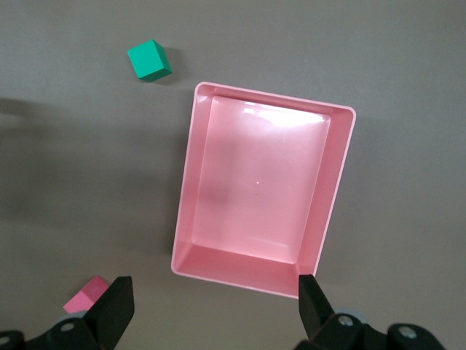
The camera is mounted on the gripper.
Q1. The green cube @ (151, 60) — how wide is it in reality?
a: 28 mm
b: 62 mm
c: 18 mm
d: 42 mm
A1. b: 62 mm

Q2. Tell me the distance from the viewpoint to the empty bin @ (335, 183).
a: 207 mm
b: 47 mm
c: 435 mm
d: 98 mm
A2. c: 435 mm

